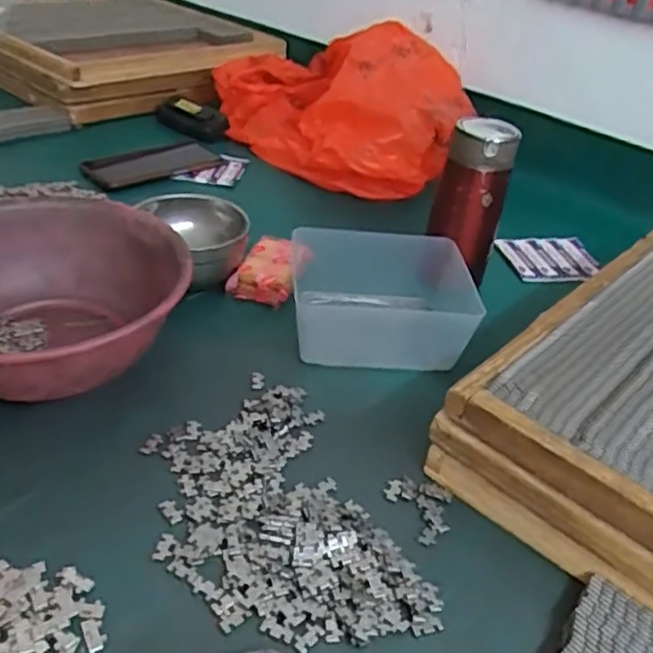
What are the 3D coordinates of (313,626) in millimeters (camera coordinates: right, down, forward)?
(-7, 162, 349)

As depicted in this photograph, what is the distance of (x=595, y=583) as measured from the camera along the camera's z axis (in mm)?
379

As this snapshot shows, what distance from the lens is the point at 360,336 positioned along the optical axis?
535 millimetres

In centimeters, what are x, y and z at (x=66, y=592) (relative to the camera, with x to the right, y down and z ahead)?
(-14.1, 14.4, 35.1)

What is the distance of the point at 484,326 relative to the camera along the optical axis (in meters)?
0.613

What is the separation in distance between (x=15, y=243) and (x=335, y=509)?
359 millimetres

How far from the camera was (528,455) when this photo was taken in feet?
1.260

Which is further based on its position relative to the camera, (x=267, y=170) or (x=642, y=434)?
(x=267, y=170)

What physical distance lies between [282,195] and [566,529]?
565 millimetres

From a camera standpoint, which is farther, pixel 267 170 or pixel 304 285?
pixel 267 170

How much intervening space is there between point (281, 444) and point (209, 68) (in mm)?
766

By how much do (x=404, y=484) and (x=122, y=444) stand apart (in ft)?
0.647

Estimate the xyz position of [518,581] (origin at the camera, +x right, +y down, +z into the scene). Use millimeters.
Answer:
(116, 155, 393)

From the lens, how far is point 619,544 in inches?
14.23

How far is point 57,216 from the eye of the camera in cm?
56.2

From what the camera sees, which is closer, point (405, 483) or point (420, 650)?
point (420, 650)

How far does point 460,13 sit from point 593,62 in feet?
0.639

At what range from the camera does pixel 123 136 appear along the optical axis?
94.8 cm

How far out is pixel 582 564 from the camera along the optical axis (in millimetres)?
387

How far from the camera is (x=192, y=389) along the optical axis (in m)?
0.508

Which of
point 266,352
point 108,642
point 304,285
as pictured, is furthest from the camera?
point 304,285

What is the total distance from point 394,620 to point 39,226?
0.429m

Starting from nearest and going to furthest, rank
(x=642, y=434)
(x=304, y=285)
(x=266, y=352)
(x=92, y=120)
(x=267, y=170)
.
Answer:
(x=642, y=434) < (x=266, y=352) < (x=304, y=285) < (x=267, y=170) < (x=92, y=120)
